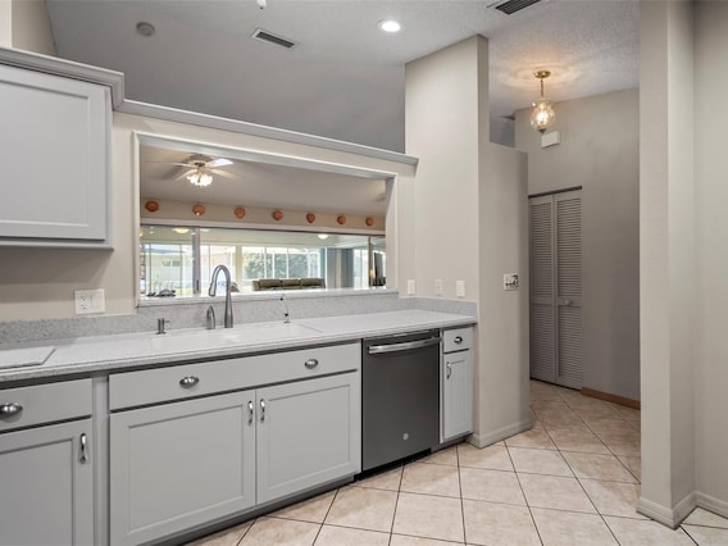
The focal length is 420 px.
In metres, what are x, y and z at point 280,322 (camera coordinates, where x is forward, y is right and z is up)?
(2.75, -0.55, -0.32)

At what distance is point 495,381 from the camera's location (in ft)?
10.0

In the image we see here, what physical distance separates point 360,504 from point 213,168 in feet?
13.8

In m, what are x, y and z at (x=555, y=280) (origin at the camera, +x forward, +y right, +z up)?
(4.40, 2.02, -0.07)

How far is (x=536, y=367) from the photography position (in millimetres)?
4638

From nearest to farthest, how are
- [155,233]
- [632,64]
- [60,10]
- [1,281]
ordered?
[1,281], [60,10], [632,64], [155,233]

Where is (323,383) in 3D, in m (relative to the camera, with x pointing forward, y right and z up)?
(2.23, -0.21, -0.59)

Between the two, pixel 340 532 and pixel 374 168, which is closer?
pixel 340 532

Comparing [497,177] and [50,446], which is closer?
[50,446]

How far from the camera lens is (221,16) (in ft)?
8.91

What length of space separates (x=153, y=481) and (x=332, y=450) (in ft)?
2.89

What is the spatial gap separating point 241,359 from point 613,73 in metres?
3.81

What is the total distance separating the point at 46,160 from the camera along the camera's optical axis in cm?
179

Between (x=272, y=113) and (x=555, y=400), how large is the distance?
13.5 feet

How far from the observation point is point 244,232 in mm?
7589

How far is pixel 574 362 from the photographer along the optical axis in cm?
426

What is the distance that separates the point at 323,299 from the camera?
9.78ft

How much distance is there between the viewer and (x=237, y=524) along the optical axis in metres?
2.04

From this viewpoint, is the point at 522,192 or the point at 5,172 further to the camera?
the point at 522,192

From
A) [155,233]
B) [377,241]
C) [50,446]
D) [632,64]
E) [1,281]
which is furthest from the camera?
[377,241]

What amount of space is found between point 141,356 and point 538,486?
2215 mm

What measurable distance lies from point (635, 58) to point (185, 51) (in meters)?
3.53

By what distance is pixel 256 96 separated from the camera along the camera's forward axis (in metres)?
4.13
